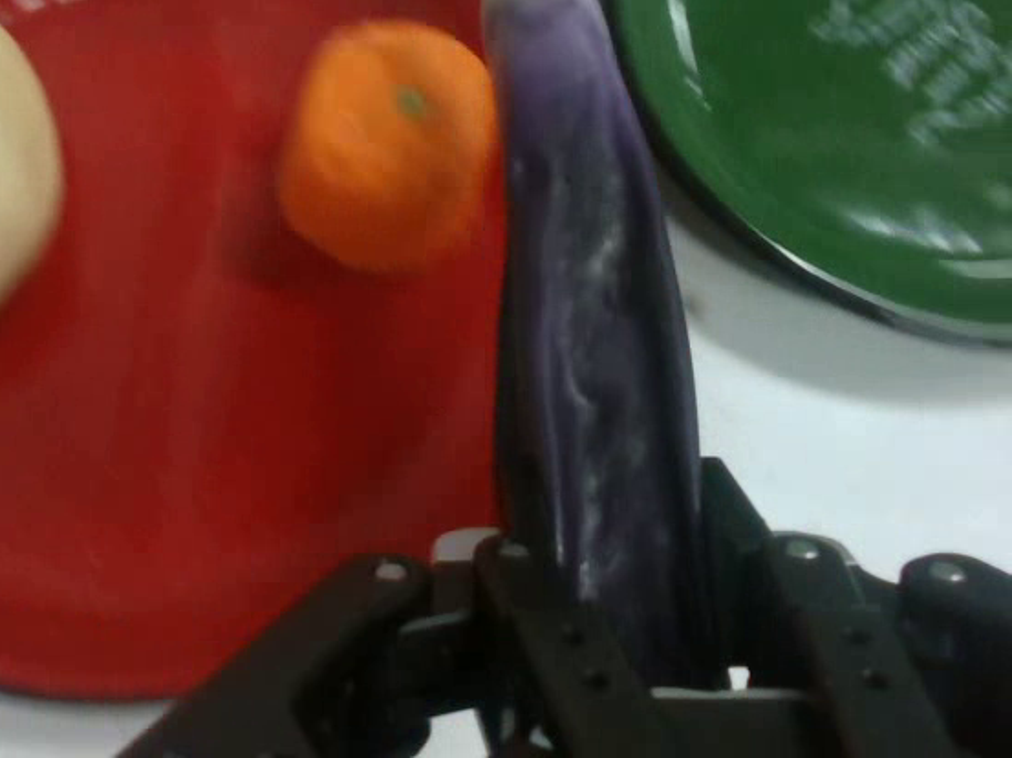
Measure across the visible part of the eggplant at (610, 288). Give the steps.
Real size ≈ 2.5 cm
Endpoints: (504, 299), (675, 282)
Size in pixels = √((675 − 504)² + (299 − 282)²) = 172 px
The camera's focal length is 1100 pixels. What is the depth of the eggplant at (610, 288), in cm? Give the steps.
Depth = focal length × real size ÷ size in pixels = 1100 × 2.5 ÷ 172 = 16.0 cm
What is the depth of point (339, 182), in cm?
27.5
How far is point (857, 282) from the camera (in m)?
0.293
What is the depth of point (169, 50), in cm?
33.4
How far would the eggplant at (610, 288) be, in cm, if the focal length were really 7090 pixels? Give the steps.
Depth = focal length × real size ÷ size in pixels = 7090 × 2.5 ÷ 172 = 103.1 cm
